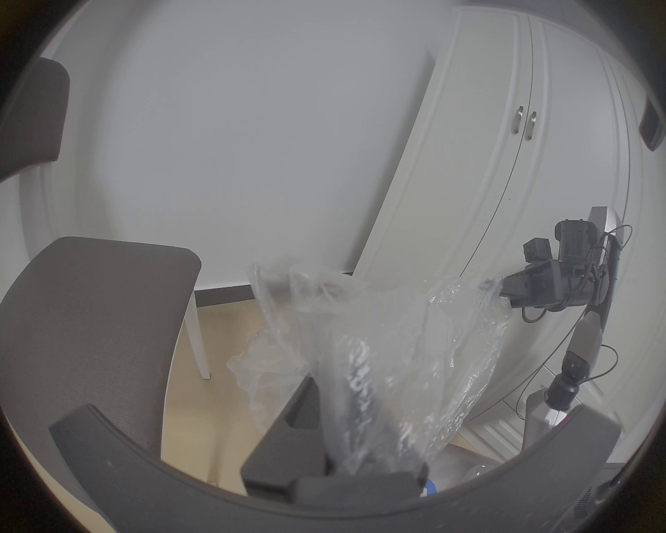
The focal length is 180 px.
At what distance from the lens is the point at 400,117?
2.381 ft

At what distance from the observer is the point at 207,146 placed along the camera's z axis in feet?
1.340

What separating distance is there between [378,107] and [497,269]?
2.667 ft

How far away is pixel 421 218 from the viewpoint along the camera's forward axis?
0.594 m

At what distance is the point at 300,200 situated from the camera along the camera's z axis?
71.4cm

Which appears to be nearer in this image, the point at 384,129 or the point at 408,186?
the point at 408,186

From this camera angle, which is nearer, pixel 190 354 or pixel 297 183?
pixel 190 354

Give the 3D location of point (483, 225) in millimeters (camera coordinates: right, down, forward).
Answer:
(457, -126, 443)

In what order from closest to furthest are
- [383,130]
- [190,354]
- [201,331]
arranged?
[190,354]
[201,331]
[383,130]

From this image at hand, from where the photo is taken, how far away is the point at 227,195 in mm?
533

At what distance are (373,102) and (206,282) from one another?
1.048 metres

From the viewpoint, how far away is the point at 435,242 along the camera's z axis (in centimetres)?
56.5

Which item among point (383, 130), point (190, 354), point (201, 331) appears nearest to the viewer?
point (190, 354)

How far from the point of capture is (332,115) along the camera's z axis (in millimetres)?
567

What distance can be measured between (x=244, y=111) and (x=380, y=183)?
75.0cm

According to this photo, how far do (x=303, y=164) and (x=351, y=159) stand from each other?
23.9cm

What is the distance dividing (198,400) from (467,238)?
95.7 cm

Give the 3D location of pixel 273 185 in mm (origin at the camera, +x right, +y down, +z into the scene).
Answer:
(-218, -302, 613)

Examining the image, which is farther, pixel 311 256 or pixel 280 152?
pixel 311 256

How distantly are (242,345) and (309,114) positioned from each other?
886mm

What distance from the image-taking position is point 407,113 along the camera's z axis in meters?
0.731

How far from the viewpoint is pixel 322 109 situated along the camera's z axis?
1.747 ft

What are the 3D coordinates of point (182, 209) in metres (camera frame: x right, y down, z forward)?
(-0.483, -0.184, 0.459)
